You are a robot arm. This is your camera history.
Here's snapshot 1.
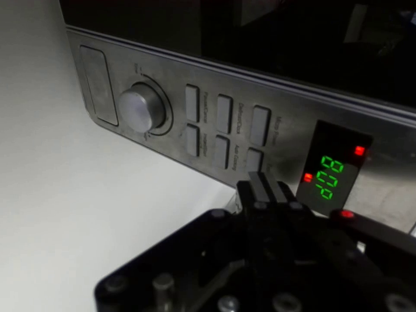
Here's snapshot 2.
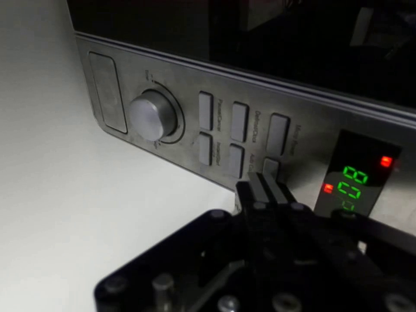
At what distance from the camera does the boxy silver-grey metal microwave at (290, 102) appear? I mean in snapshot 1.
about 15.0 centimetres
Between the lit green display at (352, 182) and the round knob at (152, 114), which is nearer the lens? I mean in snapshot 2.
the lit green display
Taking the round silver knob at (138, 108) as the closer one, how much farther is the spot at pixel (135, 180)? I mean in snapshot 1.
about 18.3 centimetres
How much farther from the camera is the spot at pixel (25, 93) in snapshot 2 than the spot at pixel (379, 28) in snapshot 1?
10.0 centimetres
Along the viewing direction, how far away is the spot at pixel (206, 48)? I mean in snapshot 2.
about 15.9 centimetres
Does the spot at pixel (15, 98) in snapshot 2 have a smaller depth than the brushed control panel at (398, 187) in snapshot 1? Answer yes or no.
no
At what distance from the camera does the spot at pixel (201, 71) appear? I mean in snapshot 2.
about 16.9 centimetres
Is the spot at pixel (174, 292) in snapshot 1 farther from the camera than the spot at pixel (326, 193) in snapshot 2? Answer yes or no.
no
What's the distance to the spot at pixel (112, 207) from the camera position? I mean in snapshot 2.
about 34.2 centimetres
